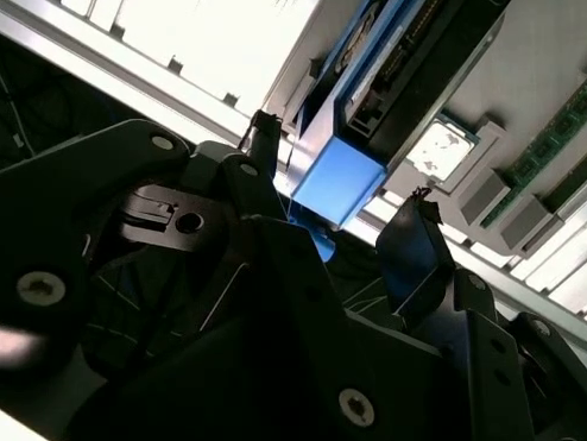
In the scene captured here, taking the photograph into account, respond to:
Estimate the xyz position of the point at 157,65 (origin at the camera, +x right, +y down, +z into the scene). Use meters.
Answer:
(-0.085, -0.097, 0.292)

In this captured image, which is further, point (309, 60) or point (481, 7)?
point (309, 60)

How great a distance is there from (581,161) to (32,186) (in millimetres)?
318

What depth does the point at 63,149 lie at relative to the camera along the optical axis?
0.283ft

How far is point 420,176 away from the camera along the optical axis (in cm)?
30.6

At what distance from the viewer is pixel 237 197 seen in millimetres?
101

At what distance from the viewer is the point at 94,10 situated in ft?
0.909

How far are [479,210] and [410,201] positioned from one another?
0.167 m

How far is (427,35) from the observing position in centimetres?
13.1

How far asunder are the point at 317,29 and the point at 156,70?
10.4 centimetres

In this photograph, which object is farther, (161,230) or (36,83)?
(36,83)

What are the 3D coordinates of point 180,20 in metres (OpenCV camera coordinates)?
(-0.068, -0.119, 0.277)

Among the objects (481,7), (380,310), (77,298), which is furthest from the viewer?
(380,310)

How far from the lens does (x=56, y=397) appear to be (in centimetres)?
6.2

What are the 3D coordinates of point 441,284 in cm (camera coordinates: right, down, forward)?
(3.9, 1.7, 12.3)

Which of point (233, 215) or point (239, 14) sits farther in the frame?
point (239, 14)

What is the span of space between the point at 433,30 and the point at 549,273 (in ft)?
0.929

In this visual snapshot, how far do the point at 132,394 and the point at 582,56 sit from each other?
303 millimetres

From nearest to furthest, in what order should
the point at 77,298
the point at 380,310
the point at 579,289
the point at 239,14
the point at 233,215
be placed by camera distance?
the point at 77,298 → the point at 233,215 → the point at 239,14 → the point at 579,289 → the point at 380,310

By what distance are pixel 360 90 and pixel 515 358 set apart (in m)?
0.090

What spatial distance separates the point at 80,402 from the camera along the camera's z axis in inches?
2.47

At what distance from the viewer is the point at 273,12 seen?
0.893ft

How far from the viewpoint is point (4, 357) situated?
59mm
